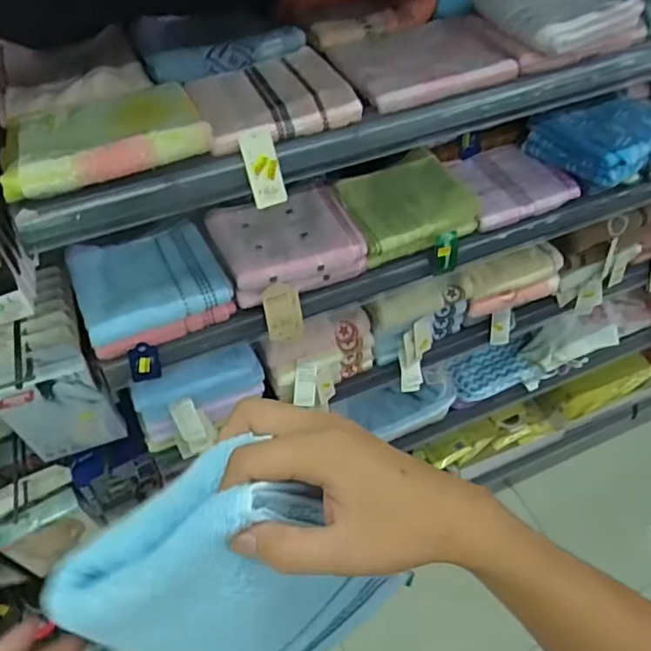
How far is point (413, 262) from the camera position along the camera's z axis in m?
0.844

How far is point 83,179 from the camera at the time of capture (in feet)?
1.756

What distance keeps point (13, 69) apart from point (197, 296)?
1.220ft

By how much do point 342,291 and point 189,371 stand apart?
0.255 meters

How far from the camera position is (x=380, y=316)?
0.938 m

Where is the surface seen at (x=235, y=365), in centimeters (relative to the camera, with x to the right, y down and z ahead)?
(-13.7, 6.1, 85.1)

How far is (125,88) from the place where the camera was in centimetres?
66.1

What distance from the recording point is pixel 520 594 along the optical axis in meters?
0.301

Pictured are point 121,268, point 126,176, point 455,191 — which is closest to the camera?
point 126,176

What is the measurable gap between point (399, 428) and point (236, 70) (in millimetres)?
842

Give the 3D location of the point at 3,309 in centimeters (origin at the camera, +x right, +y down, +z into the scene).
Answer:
(-34.0, -1.7, 59.3)

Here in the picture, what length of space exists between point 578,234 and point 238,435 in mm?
881

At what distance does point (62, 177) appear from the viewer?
52.6 centimetres

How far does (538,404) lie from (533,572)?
1368mm

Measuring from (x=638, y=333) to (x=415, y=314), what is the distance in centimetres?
76.8

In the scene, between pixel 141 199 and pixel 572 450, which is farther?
pixel 572 450

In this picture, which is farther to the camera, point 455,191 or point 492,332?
point 492,332

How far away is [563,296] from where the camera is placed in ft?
3.526

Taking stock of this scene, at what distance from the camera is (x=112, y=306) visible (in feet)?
2.281

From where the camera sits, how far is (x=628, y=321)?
1.410 metres

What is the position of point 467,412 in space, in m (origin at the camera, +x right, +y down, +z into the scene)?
(0.341, 0.210, 1.343)

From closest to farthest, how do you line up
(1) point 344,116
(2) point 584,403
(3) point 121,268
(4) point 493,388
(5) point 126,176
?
(5) point 126,176, (1) point 344,116, (3) point 121,268, (4) point 493,388, (2) point 584,403
